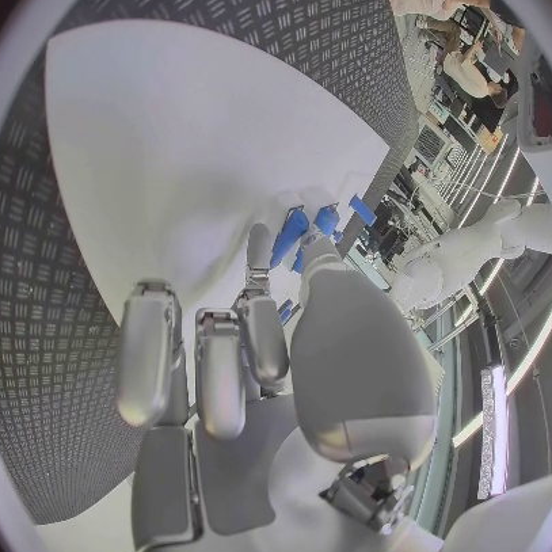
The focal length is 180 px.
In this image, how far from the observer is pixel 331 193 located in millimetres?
188

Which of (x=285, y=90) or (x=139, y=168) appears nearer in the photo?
(x=139, y=168)

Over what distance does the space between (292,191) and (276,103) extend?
0.206 ft

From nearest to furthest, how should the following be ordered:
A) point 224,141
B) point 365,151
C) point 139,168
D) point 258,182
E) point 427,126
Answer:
point 139,168 → point 224,141 → point 258,182 → point 365,151 → point 427,126

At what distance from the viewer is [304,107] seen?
0.089 meters

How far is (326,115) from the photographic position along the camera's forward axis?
0.105m

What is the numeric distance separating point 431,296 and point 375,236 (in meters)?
1.521

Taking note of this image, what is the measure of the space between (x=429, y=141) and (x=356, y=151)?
256.9 cm

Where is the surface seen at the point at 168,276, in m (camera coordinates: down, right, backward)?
(-0.001, -0.060, -0.092)

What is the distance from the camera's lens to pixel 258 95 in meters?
0.067

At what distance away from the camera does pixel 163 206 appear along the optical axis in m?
0.068

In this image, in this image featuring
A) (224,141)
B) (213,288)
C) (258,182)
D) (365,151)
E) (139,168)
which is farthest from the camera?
(365,151)

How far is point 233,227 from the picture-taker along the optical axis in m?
0.111

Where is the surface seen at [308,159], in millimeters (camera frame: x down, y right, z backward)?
(-69, 23, -123)

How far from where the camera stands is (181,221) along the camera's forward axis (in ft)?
0.261

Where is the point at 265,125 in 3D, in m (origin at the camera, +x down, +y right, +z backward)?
(-0.061, -0.006, -0.080)

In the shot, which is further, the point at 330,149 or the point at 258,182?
the point at 330,149

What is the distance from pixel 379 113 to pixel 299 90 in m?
0.142

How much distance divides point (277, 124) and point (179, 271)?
0.277ft

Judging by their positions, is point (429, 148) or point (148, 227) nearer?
point (148, 227)

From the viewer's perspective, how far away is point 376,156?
23.0 cm

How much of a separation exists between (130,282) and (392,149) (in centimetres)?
41.3

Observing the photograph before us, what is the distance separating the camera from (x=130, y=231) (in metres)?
0.061
